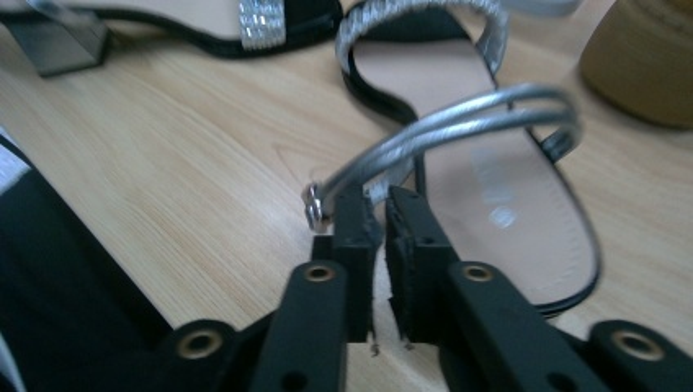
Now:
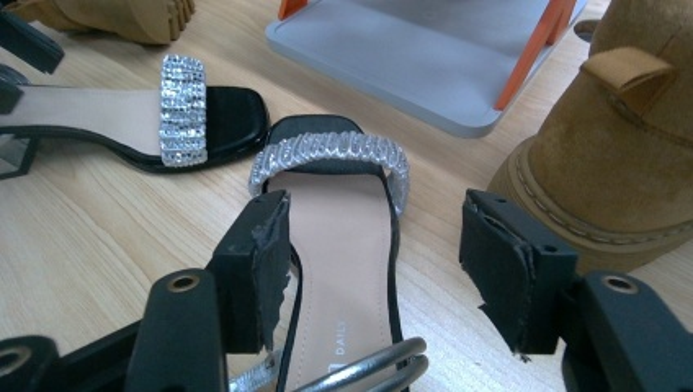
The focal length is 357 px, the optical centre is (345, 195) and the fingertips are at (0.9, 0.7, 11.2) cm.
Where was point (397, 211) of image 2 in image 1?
[493, 67]
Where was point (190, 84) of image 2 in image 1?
out of view
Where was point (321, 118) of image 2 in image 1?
out of view
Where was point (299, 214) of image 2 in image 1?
[392, 72]
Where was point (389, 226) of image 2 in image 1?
[488, 76]
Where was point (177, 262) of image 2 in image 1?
[265, 126]
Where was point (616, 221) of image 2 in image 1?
out of view
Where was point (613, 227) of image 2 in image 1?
out of view
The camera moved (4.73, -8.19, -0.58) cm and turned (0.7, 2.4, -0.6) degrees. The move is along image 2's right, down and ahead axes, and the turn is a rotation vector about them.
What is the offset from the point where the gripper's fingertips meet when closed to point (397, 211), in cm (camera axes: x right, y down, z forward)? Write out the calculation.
In image 1: (493, 67)
Lens distortion: small
With the camera's turn undone = (493, 67) rotated by (-0.7, -2.4, 0.6) degrees = (476, 75)
Shift in y = 75 - 211 = -136 px
Pixels from centre = 75 - 195 = -120 px
Depth = (focal length · move down - pixels from centre · move ahead) / shift = (357 · (-8.19) - (-120) · (-0.58)) / (-136) = (-2923.83 - 69.6) / (-136) = -2993.43 / (-136) = 22.0 cm
Right of the camera = (x - centre x) · depth / focal length = (397 - 345) · 22.0 / 357 = 3.2 cm
Down from the camera = (y - centre y) · depth / focal length = (211 - 195) · 22.0 / 357 = 1.0 cm
Offset = (right, down, depth) - fingertips = (3.2, 1.0, 22.0) - (0.9, 0.7, 11.2) = (2.3, 0.3, 10.8) cm
Between the fingers? no
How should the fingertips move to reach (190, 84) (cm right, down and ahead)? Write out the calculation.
In image 1: out of view, so can't triangulate
Depth by eye ≈ 25.7 cm
Right of the camera ≈ -11.3 cm
Down from the camera ≈ -8.1 cm
Offset = (right, down, depth) - fingertips = (-11.3, -8.1, 25.7) - (0.9, 0.7, 11.2) = (-12.2, -8.8, 14.5) cm
Between the fingers? no
